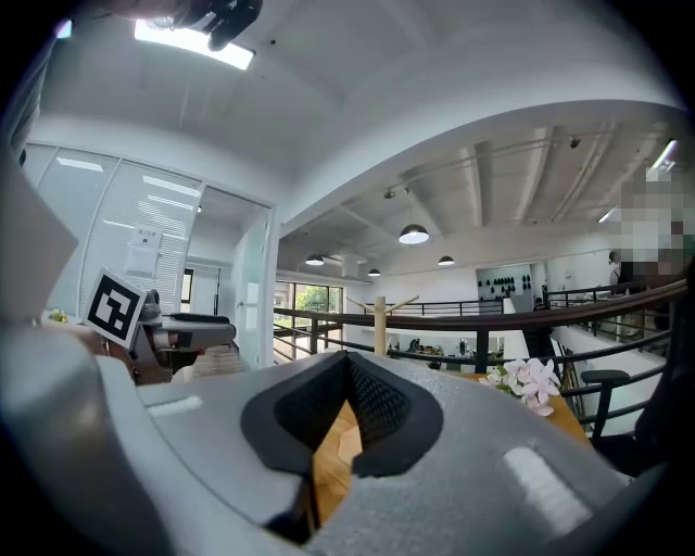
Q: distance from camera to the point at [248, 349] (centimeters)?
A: about 197.7 centimeters
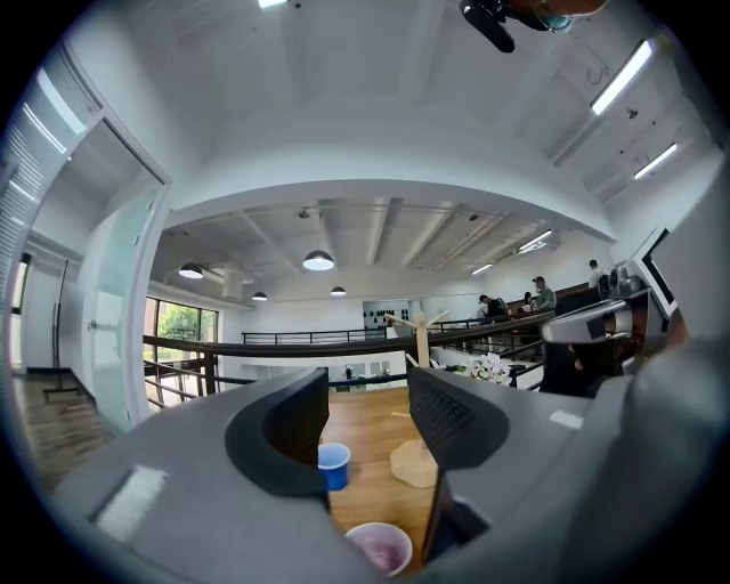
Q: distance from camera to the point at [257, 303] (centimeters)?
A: about 632.5 centimeters
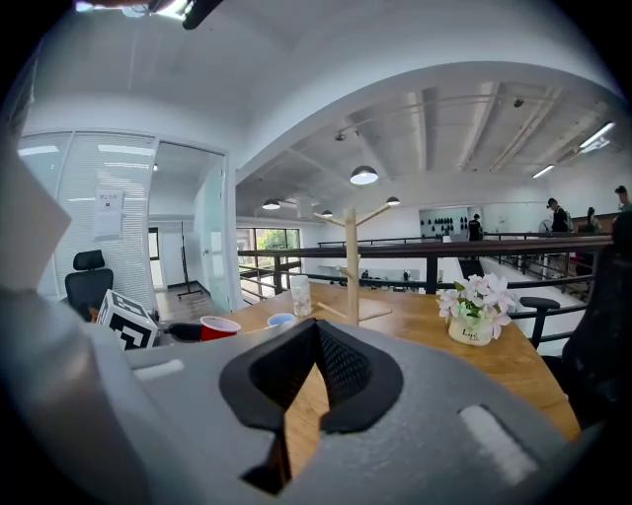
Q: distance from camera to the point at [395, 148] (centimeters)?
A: about 363.0 centimeters
